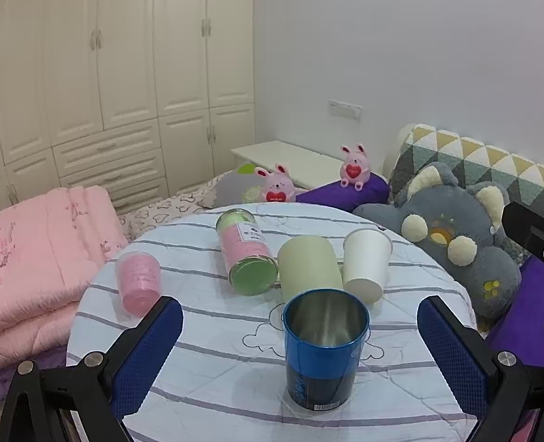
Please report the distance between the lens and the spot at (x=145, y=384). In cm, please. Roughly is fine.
It's about 8 cm away.
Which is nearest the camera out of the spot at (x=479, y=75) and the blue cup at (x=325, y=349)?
The blue cup at (x=325, y=349).
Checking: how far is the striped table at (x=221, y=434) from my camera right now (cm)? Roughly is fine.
The camera is 20 cm from the striped table at (x=221, y=434).
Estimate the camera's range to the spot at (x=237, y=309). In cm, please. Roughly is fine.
I'd estimate 35 cm.
